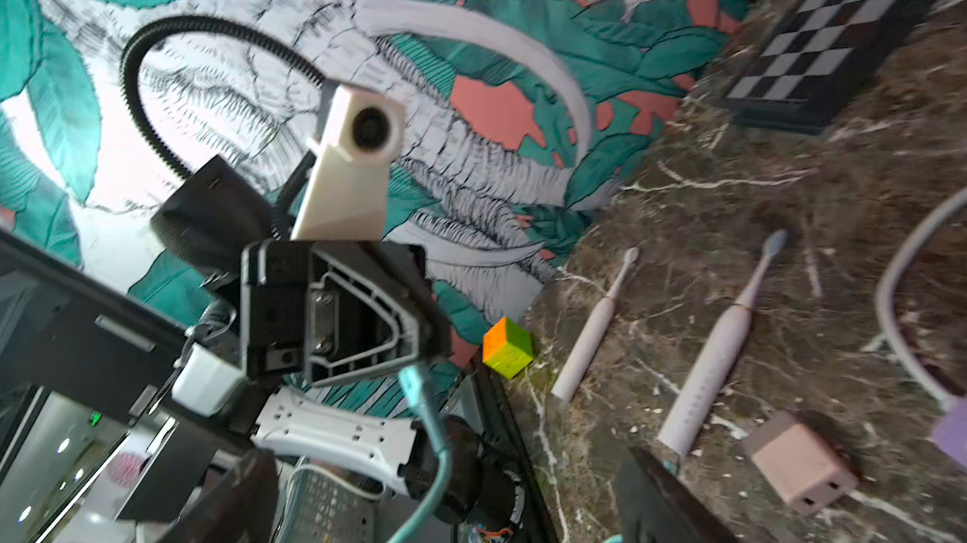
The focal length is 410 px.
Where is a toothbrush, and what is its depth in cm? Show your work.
Position in the image: (728, 335)
Edges: (670, 448), (784, 230)
Span in pixels = sqrt((784 - 670)^2 + (448 - 230)^2) = 246 px
Physical span: about 20.9 cm
Distance from the camera = focal length * physical span / span in pixels = 410 * 20.9 / 246 = 34.8 cm
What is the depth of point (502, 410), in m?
0.625
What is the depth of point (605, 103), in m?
0.700
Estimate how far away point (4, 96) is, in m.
0.596
